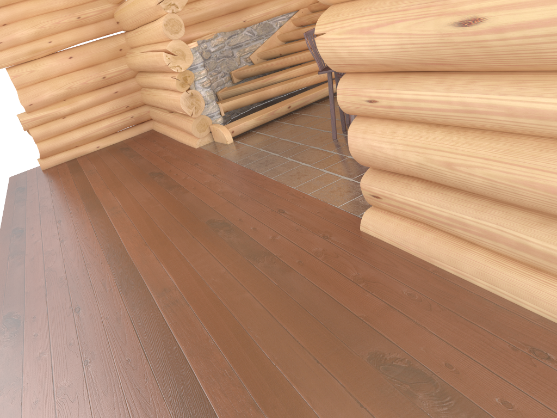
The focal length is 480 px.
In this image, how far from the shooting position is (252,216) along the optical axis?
4.59 meters

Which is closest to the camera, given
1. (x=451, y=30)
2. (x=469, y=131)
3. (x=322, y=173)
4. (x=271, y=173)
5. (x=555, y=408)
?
(x=555, y=408)

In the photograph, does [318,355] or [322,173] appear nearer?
[318,355]

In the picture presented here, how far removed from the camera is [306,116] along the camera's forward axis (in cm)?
751

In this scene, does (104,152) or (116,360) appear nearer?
(116,360)

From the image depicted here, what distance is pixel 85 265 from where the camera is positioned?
4.66m

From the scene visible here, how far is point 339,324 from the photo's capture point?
9.26 feet

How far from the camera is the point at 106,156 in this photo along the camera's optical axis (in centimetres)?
906

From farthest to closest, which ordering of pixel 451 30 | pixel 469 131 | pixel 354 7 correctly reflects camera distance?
pixel 354 7 > pixel 469 131 > pixel 451 30

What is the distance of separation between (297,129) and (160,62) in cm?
233

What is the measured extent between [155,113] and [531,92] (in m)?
8.54

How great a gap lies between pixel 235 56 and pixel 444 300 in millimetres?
7211

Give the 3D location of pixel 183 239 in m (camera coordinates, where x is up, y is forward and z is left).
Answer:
(-0.29, 4.57, 0.91)

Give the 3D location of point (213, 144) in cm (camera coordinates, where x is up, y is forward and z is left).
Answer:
(101, 757, 102)

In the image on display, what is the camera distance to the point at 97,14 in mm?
9233

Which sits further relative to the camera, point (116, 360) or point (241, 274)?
point (241, 274)

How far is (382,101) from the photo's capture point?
2.99 meters

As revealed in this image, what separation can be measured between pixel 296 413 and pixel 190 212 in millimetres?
3167

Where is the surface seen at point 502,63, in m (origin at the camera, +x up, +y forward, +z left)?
(0.65, 2.17, -1.01)

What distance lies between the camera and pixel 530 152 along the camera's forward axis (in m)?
2.23

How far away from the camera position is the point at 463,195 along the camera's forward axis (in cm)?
284

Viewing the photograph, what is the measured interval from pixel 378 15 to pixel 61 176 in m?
7.41

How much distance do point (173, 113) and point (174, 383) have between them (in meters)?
6.61
